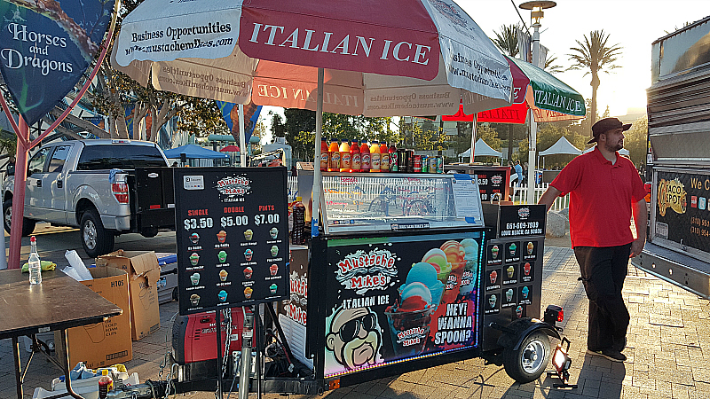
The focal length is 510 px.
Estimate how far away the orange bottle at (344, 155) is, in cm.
389.5
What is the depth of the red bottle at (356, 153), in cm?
392.4
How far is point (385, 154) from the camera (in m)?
3.988
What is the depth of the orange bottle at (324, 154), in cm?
382.8
